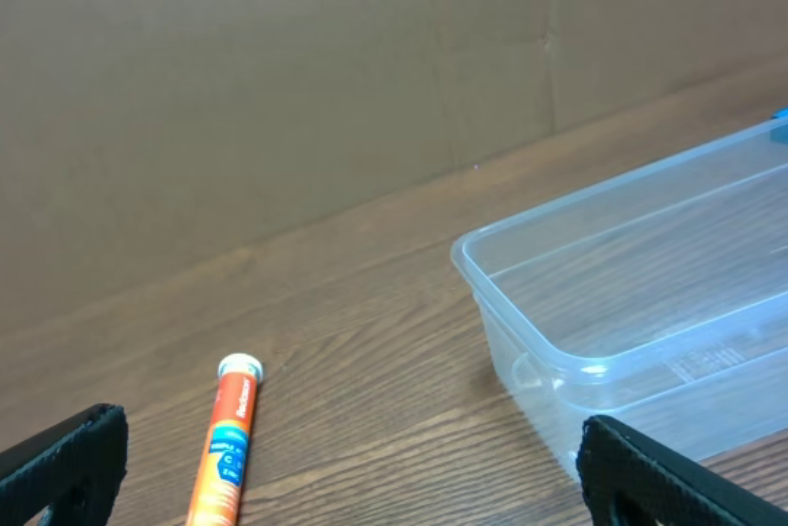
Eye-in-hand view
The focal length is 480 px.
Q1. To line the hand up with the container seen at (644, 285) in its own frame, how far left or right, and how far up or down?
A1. right 0.215 meters and down 0.094 meters

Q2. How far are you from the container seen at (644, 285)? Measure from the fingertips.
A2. about 0.332 meters

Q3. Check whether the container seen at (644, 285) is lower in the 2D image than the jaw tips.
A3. no

